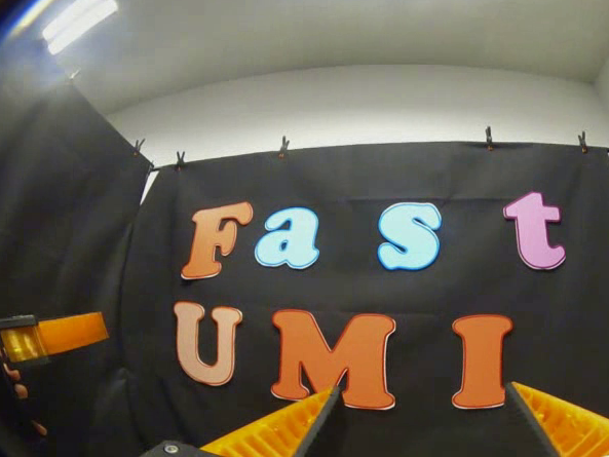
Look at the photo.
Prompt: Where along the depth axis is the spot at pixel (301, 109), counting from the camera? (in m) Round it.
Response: 2.5 metres.

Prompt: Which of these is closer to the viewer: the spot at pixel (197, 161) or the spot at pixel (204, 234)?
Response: the spot at pixel (204, 234)

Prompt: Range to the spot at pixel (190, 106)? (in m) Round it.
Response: It's about 2.7 metres away.

